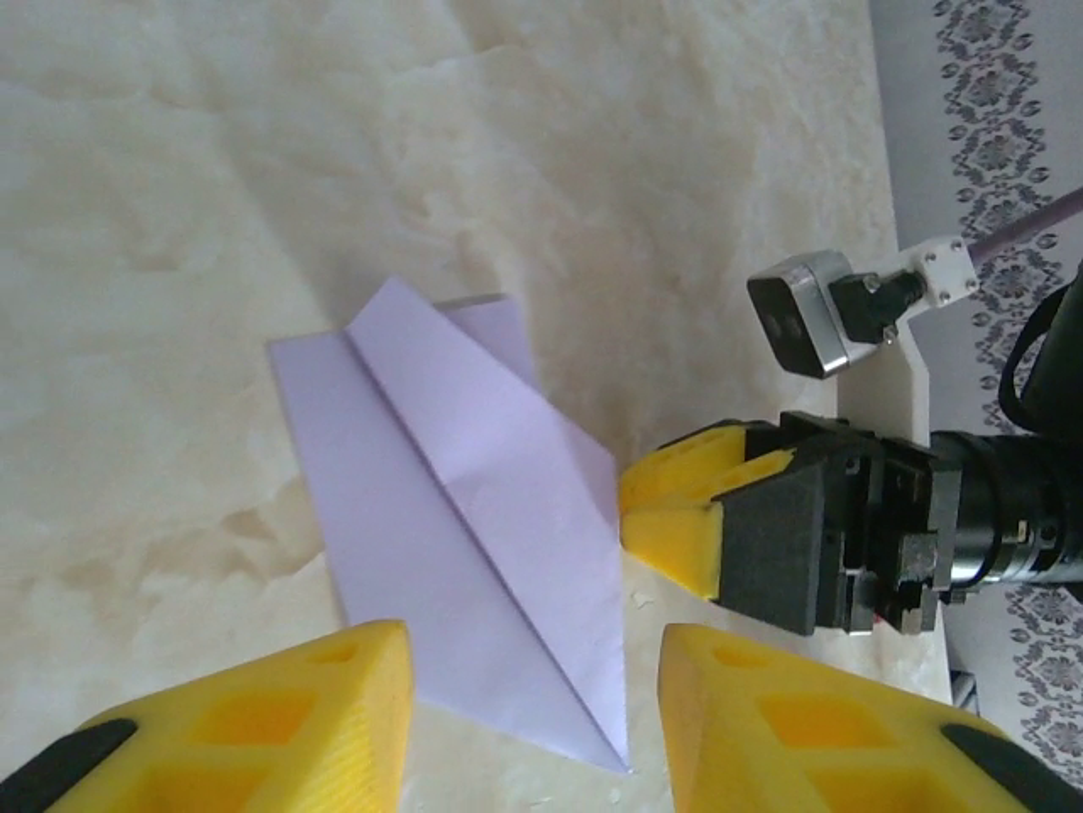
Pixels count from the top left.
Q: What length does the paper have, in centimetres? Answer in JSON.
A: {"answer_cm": 16.7}
